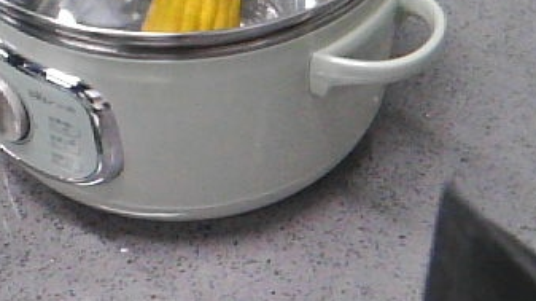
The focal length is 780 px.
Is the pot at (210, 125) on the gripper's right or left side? Right.
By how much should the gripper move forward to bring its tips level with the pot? 226 millimetres.
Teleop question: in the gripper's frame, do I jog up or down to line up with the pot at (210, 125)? Down.
